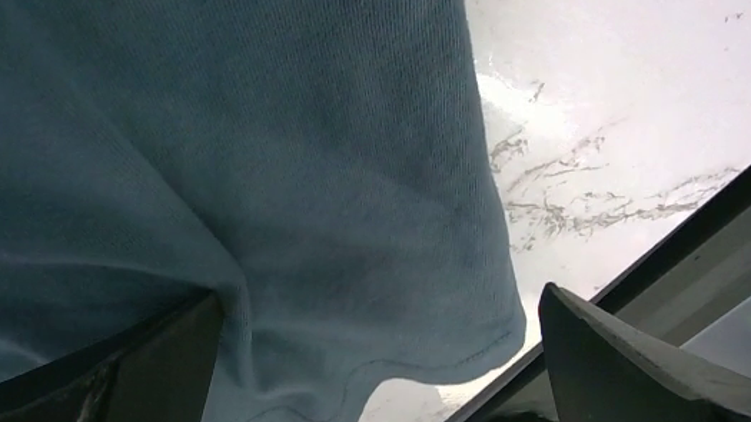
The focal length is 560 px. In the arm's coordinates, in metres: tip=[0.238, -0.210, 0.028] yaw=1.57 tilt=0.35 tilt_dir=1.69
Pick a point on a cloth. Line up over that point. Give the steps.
Cloth: pixel (189, 86)
Spot straight below the gripper: (366, 274)
Error right in the image ≈ -0.031 m
Error up in the image ≈ 0.064 m
Image right, in the arm's axes = (cos(yaw), sin(yaw)) = (cos(1.57), sin(1.57)) = (0.001, 1.000)
Image up, in the arm's axes = (-sin(yaw), cos(yaw)) = (-1.000, 0.001)
Move = error right * image right + error up * image up = -0.031 * (0.001, 1.000) + 0.064 * (-1.000, 0.001) = (-0.064, -0.031) m
Goal = tip + move = (0.238, -0.210) + (-0.064, -0.031) = (0.174, -0.241) m
Length of the move = sqrt((-0.064)^2 + (-0.031)^2) = 0.071 m
Lined up before moving (within 0.02 m)? 0.071 >= 0.02, so no
